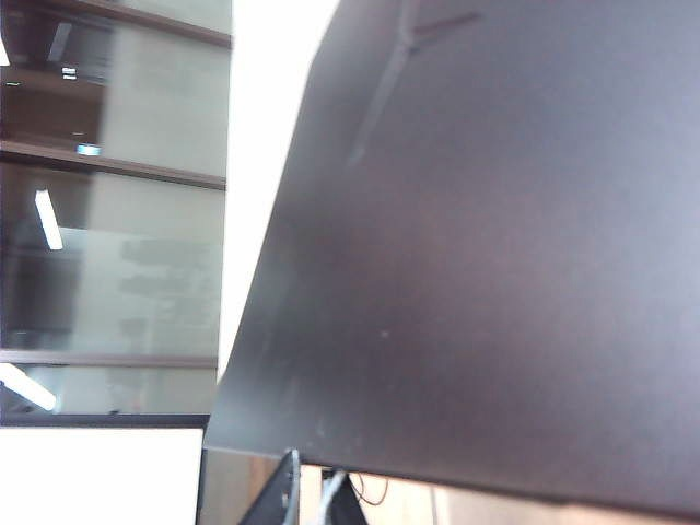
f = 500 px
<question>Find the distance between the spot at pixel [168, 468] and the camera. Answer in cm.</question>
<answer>About 114.3 cm.</answer>
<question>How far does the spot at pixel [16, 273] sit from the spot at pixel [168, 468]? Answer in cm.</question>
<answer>About 144.4 cm.</answer>
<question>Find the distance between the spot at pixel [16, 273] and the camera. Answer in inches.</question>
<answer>About 82.6 in.</answer>
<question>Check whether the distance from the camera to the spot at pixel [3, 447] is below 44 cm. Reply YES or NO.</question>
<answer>NO.</answer>
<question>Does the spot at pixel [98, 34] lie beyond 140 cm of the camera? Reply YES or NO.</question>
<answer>YES.</answer>
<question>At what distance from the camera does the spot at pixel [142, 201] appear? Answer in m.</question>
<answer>About 2.363 m.</answer>
